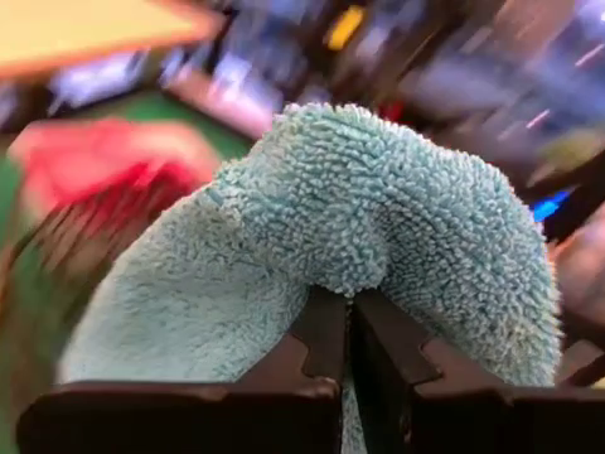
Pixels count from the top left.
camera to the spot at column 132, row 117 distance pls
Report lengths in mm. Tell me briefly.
677 mm.

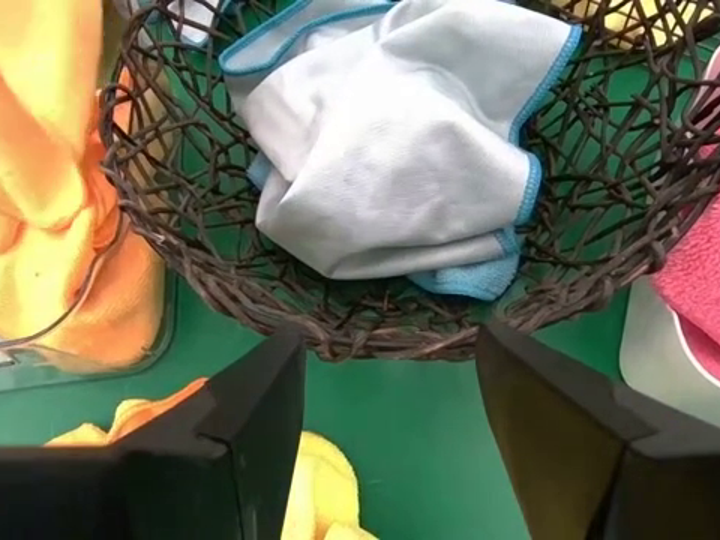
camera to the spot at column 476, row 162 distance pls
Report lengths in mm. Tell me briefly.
246 mm.

